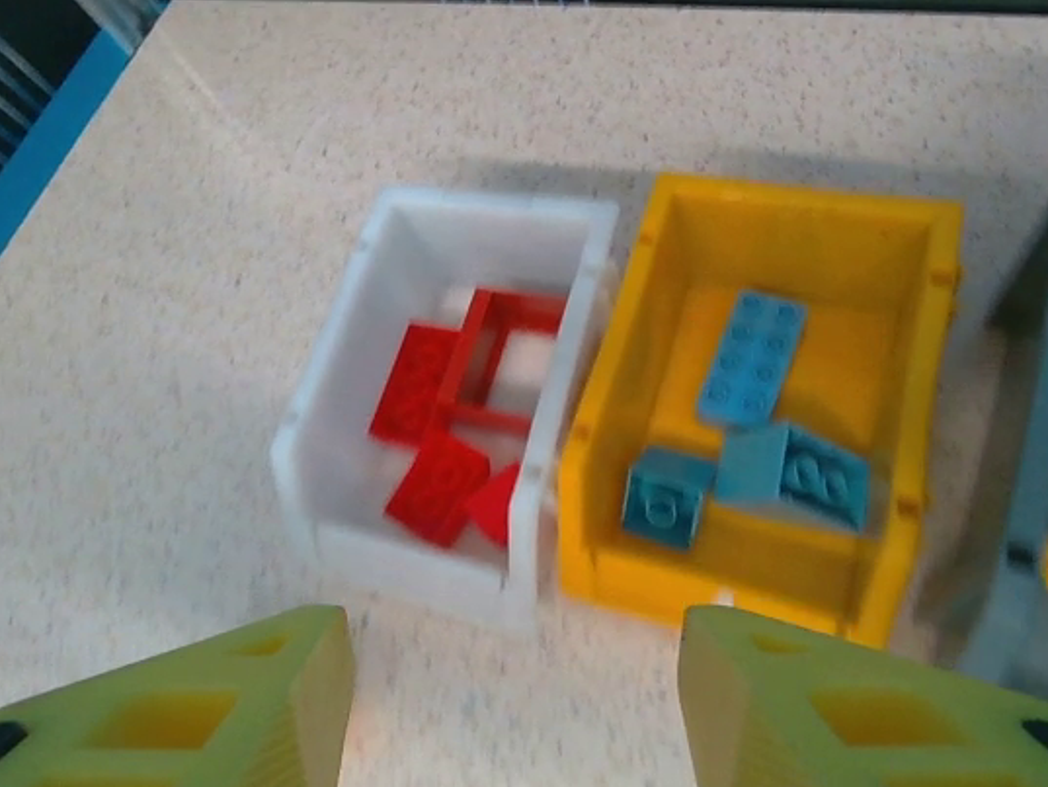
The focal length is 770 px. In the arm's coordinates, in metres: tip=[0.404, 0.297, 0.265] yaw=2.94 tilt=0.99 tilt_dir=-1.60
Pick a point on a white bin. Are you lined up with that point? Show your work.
White bin: pixel (315, 469)
Where the gripper would land, going straight down: (676, 736)
Offset right in the image ≈ -0.141 m
Offset up in the image ≈ 0.108 m
Image right, in the arm's axes = (cos(yaw), sin(yaw)) = (cos(2.94), sin(2.94)) = (-0.980, 0.200)
Image up, in the arm's axes = (-sin(yaw), cos(yaw)) = (-0.200, -0.980)
Move = offset right × image right + offset up × image up = -0.141 × (-0.980, 0.200) + 0.108 × (-0.200, -0.980) = (0.117, -0.134) m
New position = tip + move = (0.404, 0.297) + (0.117, -0.134) = (0.521, 0.163) m
Distance to move = √(0.117² + (-0.134)²) = 0.178 m
Lined up (within 0.02 m)? 0.178 ≥ 0.02, so no
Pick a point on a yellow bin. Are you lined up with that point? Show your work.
Yellow bin: pixel (754, 571)
Where the gripper would land, going straight down: (676, 736)
Offset right in the image ≈ 0.039 m
Offset up in the image ≈ 0.062 m
Image right, in the arm's axes = (cos(yaw), sin(yaw)) = (cos(2.94), sin(2.94)) = (-0.980, 0.200)
Image up, in the arm's axes = (-sin(yaw), cos(yaw)) = (-0.200, -0.980)
Move = offset right × image right + offset up × image up = 0.039 × (-0.980, 0.200) + 0.062 × (-0.200, -0.980) = (-0.051, -0.053) m
New position = tip + move = (0.404, 0.297) + (-0.051, -0.053) = (0.353, 0.244) m
Distance to move = √((-0.051)² + (-0.053)²) = 0.074 m
Lined up (within 0.02 m)? 0.074 ≥ 0.02, so no
